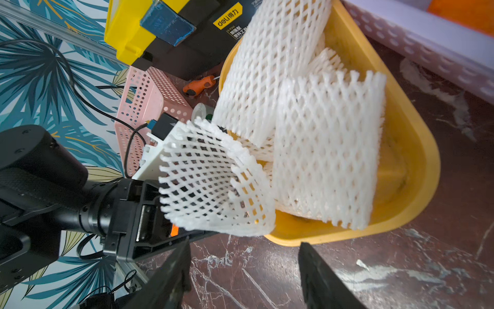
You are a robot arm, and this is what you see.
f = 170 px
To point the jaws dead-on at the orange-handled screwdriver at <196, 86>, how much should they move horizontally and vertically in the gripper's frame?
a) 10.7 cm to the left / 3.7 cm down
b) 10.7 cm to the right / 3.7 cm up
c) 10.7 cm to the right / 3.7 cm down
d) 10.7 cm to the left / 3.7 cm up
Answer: d
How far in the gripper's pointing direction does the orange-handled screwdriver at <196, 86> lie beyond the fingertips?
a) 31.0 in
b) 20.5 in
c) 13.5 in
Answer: c
